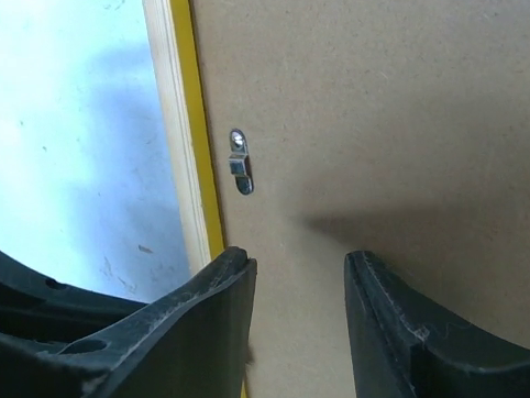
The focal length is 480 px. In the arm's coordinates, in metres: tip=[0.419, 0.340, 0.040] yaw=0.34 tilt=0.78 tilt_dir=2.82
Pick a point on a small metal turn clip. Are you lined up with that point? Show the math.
Small metal turn clip: pixel (240, 162)
Spot straight below the gripper: (326, 237)
Error right in the image ≈ -0.039 m
Error up in the image ≈ 0.019 m
Image right, in the arm's axes = (cos(yaw), sin(yaw)) = (cos(0.34), sin(0.34)) = (0.943, 0.333)
Image up, in the arm's axes = (-sin(yaw), cos(yaw)) = (-0.333, 0.943)
Move = error right * image right + error up * image up = -0.039 * (0.943, 0.333) + 0.019 * (-0.333, 0.943) = (-0.043, 0.005) m
New position = tip + move = (0.419, 0.340) + (-0.043, 0.005) = (0.376, 0.345) m
Length of the move = sqrt((-0.043)^2 + 0.005^2) = 0.043 m
Lined up (within 0.02 m)? 0.043 >= 0.02, so no
